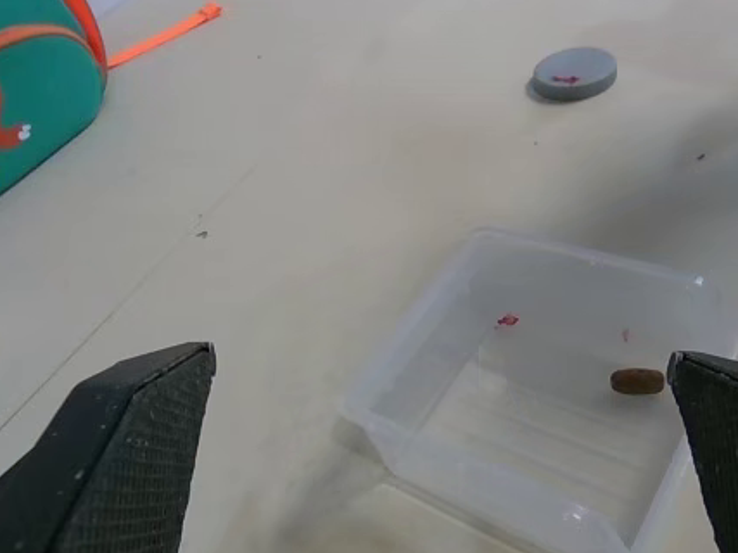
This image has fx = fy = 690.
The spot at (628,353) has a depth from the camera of 25.3 centimeters.
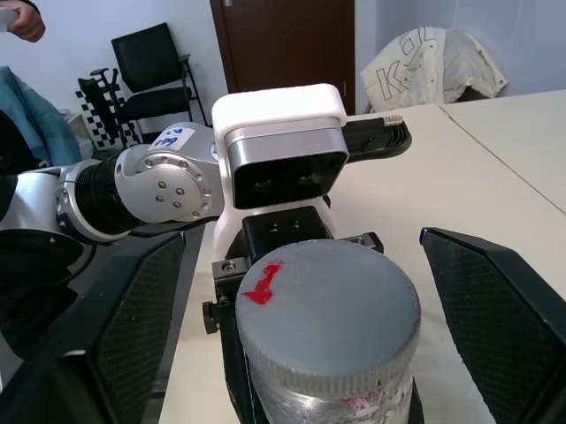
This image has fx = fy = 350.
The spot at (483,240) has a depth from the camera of 8.2 centimeters.
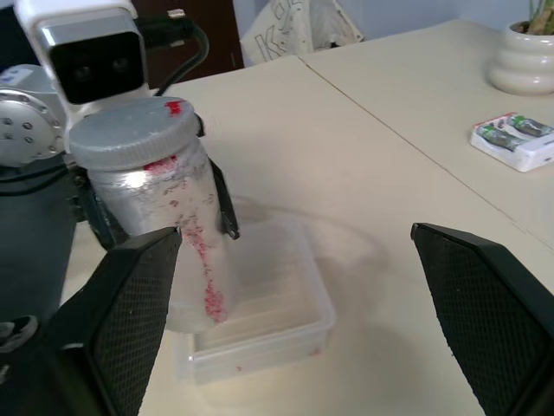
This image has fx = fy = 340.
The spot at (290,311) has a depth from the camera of 26.5 centimeters.
